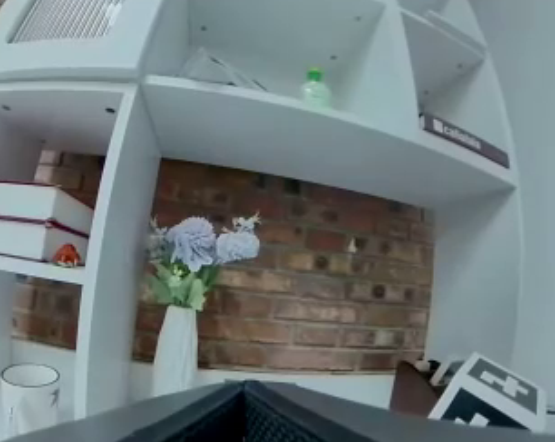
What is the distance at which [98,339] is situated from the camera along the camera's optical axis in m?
0.268

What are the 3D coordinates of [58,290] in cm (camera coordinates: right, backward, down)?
(-48.8, -48.3, 14.9)

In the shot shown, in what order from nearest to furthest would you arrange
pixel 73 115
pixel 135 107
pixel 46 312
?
pixel 135 107
pixel 73 115
pixel 46 312

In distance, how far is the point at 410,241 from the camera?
0.746 m

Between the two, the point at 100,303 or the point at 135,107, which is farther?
the point at 135,107

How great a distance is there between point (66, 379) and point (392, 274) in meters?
0.813

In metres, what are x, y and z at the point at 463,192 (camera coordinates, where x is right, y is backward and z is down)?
(0.411, -0.560, -0.069)

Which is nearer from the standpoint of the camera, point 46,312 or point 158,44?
point 158,44

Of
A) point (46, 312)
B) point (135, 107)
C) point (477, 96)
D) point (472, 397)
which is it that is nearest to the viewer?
point (472, 397)

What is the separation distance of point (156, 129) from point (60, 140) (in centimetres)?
20.2

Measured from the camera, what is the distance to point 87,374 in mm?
234

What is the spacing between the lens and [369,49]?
540mm

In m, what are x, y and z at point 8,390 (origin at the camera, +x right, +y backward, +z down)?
(-0.309, -0.188, 0.192)

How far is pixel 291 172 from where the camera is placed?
1.914 ft

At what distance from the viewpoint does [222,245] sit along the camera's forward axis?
37.3 centimetres

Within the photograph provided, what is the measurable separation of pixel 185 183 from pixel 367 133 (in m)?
0.405

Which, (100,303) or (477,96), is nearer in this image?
(100,303)

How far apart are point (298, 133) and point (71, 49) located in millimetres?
347

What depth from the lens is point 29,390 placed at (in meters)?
0.203

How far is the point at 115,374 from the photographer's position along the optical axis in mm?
329

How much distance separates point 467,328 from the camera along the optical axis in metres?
0.530

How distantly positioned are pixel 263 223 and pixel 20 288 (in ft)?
1.978

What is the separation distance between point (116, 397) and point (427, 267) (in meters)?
0.820
